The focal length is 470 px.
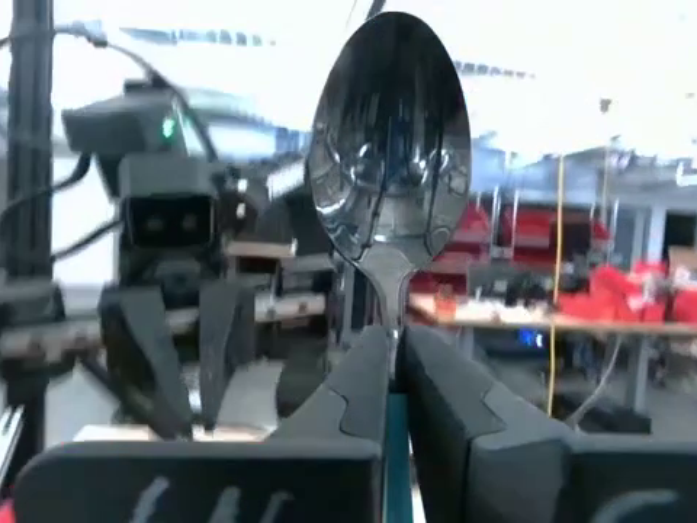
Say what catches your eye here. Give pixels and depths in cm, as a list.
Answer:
- shiny bowl [391,138]: 11.3 cm

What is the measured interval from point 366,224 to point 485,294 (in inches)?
109.08

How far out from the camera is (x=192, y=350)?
0.781ft

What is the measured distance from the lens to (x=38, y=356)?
0.754 ft

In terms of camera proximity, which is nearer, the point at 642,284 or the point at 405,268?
the point at 405,268

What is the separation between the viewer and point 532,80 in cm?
389.6

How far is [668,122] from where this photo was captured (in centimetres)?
422.8

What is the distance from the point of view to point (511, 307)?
9.070 ft

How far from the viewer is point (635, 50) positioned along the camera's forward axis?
3680mm

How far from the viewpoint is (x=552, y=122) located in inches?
165.94

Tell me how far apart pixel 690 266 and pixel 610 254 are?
1080mm

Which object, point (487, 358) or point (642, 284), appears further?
point (487, 358)

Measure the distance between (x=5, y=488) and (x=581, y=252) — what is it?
4304 millimetres

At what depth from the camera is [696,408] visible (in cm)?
336.1

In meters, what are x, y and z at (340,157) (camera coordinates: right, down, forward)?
(-0.002, -0.025, 0.113)

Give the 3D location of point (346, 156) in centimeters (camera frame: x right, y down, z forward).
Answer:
(-0.1, -2.5, 11.3)

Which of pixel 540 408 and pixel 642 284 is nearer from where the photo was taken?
pixel 642 284

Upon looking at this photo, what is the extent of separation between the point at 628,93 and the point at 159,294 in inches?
185.72
